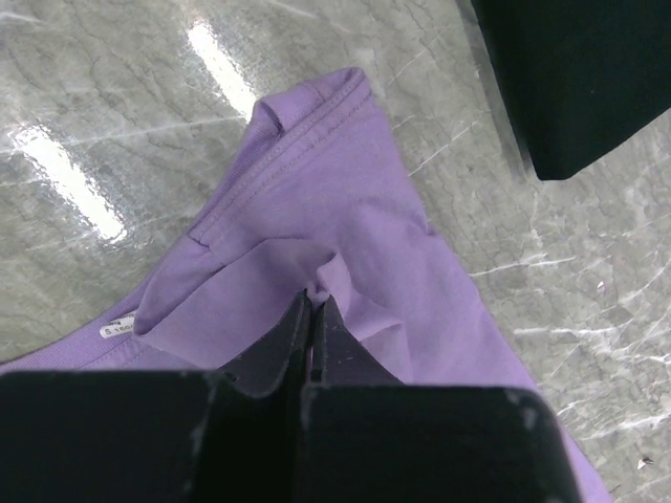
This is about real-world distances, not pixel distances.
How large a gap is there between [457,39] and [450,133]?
0.139 feet

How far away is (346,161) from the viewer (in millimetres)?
172

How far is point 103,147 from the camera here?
0.528 ft

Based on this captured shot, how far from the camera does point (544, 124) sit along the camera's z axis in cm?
18.2

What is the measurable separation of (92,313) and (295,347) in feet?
0.415

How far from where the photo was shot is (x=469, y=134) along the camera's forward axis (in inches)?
8.01

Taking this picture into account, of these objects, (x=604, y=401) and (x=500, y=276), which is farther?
(x=604, y=401)

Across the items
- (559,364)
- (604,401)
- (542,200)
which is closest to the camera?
(542,200)

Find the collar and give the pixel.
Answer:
(315, 288)

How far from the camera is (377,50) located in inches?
7.09

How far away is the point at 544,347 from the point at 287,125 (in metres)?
0.210

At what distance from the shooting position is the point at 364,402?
0.032 meters

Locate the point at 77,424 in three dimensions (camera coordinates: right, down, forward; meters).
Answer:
(-0.020, 0.013, 0.031)

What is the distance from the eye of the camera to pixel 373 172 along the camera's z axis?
17.8cm

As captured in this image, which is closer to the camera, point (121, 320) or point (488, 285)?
point (121, 320)

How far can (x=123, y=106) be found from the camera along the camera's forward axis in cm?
15.9

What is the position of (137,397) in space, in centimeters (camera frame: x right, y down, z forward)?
(-1.6, 1.2, 3.3)

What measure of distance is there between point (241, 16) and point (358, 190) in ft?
0.274
